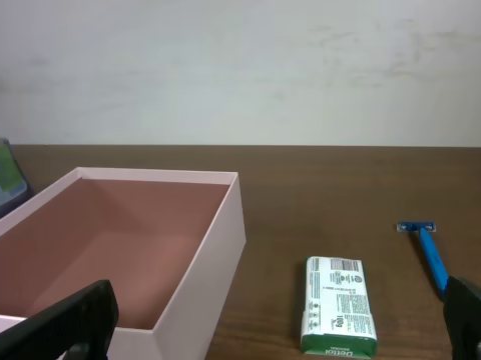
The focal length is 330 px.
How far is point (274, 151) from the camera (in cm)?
61.3
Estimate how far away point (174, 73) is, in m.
0.595
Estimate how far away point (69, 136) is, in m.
0.690
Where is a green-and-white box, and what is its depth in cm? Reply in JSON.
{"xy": [338, 325], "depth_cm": 24.8}
